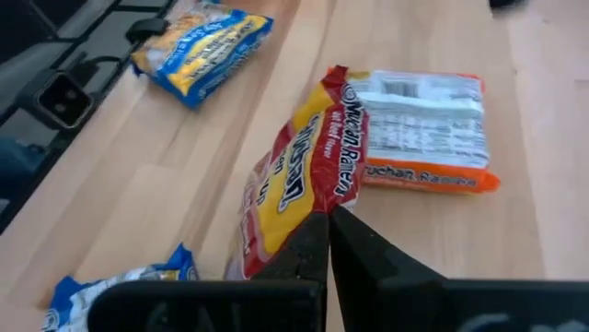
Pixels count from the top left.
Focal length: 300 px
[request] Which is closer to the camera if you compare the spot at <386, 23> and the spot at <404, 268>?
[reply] spot at <404, 268>
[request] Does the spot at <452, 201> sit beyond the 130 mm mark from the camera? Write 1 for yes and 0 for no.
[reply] 1
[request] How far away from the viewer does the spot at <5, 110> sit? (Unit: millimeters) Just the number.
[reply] 1667
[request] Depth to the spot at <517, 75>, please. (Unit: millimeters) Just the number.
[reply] 277
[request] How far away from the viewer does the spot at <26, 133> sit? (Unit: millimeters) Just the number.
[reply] 1544
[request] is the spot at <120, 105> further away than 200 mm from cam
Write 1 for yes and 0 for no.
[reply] 1
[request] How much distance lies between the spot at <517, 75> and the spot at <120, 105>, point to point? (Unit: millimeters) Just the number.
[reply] 405
